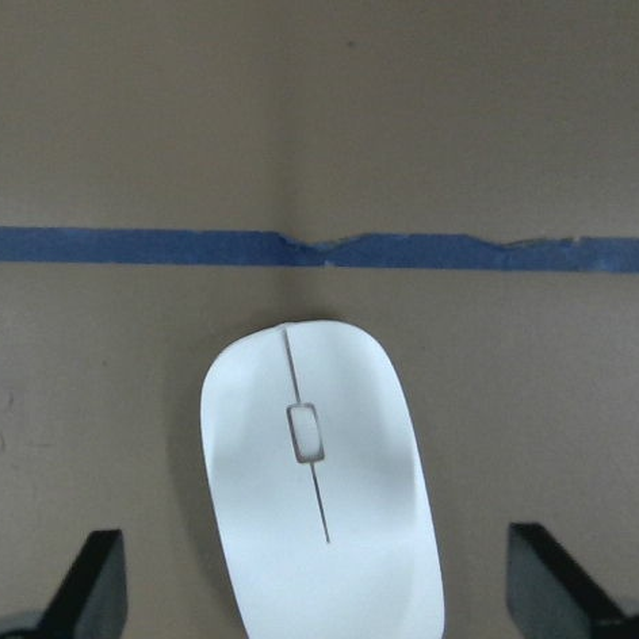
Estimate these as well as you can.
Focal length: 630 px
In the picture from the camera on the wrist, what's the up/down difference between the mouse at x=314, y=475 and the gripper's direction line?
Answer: 15 mm up.
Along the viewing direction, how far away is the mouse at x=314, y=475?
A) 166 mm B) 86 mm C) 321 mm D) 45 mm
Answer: A
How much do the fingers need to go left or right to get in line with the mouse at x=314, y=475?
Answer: 1 mm to the right.
